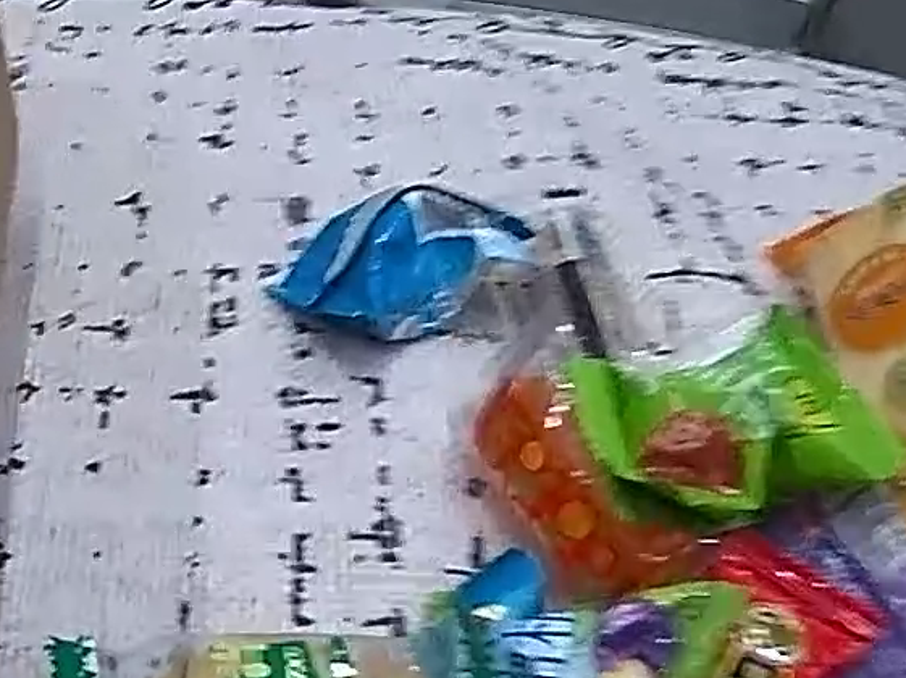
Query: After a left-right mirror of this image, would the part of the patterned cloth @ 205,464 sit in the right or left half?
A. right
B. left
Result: A.
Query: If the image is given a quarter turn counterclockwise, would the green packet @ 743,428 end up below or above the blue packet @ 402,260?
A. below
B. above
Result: B.
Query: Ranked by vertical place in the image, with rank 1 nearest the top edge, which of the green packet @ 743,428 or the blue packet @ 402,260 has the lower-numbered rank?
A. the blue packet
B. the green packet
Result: A.
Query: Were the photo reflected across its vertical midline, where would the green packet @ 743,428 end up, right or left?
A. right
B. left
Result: B.
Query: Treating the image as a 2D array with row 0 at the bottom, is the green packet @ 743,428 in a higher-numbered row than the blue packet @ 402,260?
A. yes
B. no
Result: B.
